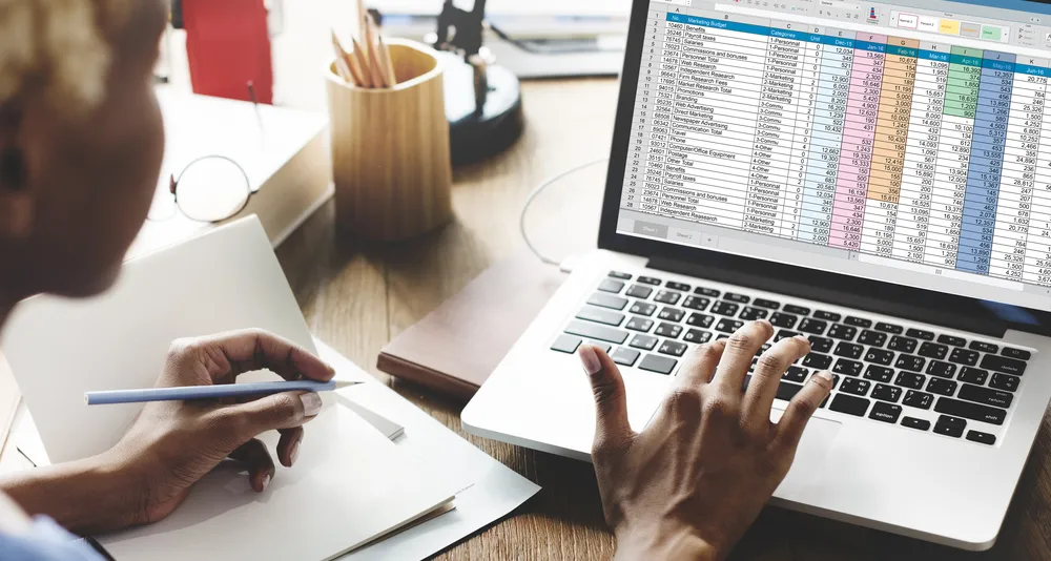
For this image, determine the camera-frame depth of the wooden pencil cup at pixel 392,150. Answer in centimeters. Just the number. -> 107.0
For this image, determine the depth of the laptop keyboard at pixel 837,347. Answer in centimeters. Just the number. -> 92.3
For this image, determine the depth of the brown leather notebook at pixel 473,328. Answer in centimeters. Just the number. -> 99.4
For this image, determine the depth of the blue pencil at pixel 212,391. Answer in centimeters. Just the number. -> 84.2
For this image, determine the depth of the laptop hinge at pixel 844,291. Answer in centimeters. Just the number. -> 95.5
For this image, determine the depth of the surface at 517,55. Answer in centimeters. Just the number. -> 139.9
